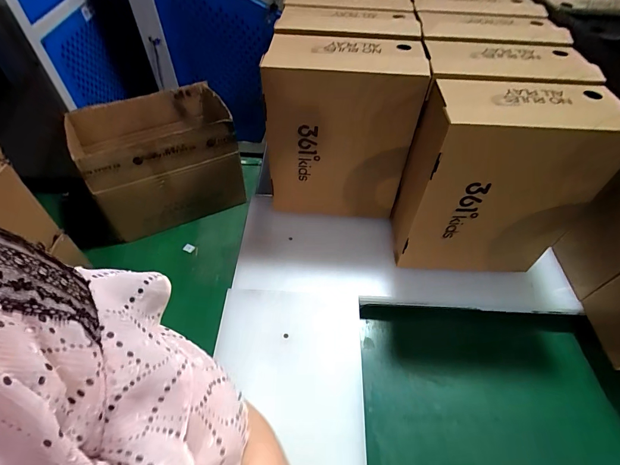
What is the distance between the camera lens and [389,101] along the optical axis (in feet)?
1.721

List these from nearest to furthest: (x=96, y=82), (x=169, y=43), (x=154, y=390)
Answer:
(x=154, y=390), (x=96, y=82), (x=169, y=43)

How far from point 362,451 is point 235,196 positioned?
1.324m

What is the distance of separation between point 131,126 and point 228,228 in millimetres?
552

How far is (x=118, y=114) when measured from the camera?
1.374m

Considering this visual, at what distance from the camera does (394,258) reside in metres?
0.670

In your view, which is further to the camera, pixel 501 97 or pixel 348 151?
pixel 348 151

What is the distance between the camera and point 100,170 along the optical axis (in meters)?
1.324

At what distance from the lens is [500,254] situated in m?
0.618

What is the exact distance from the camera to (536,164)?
476 millimetres

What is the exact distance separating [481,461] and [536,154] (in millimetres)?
454

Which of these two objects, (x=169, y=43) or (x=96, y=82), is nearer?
(x=96, y=82)

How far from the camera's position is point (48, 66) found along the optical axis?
1365 millimetres

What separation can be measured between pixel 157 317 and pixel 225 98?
69.18 inches

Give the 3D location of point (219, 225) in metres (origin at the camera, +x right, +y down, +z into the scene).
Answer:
(-0.403, -0.030, 1.558)

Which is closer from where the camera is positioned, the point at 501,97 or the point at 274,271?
the point at 501,97

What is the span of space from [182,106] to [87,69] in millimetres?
375

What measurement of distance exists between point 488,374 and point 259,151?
63.10 inches

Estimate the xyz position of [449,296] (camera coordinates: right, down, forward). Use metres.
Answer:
(0.256, 0.118, 0.644)

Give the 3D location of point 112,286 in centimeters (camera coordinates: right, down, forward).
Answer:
(-11.3, 3.1, 20.1)

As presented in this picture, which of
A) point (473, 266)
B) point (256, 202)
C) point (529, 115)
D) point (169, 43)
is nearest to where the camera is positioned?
point (529, 115)

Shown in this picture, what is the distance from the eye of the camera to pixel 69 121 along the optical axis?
4.554 feet

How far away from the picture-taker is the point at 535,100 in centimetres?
47.9
